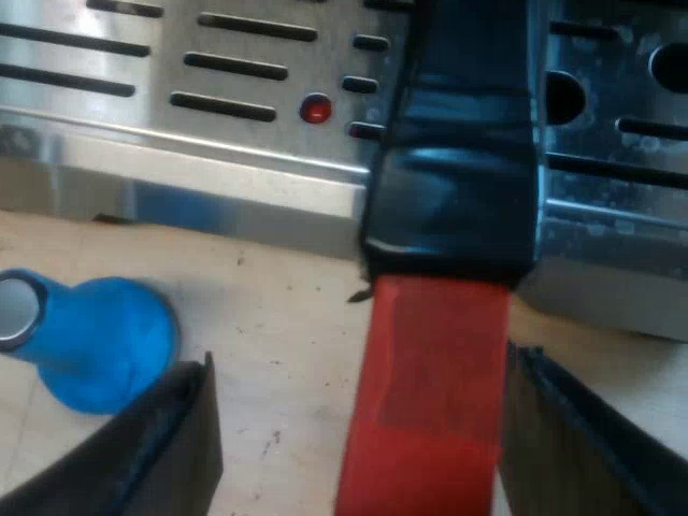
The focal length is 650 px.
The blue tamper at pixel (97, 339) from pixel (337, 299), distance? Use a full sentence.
The blue tamper at pixel (97, 339) and pixel (337, 299) sit about 8.7 cm from each other.
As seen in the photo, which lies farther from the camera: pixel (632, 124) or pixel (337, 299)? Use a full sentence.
Of pixel (632, 124) and pixel (337, 299), the one farther from the camera is pixel (337, 299).
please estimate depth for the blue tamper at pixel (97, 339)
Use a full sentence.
In camera coordinates, the blue tamper at pixel (97, 339) has a depth of 21.5 cm.
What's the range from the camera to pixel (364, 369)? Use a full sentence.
The scene depth at pixel (364, 369) is 9.6 cm.
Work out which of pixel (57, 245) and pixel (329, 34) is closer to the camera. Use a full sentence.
When pixel (57, 245) and pixel (329, 34) are compared by distance to the camera, the closer is pixel (329, 34).
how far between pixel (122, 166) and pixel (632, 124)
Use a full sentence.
The estimated distance from pixel (632, 124) to pixel (122, 166) is 16.4 cm.
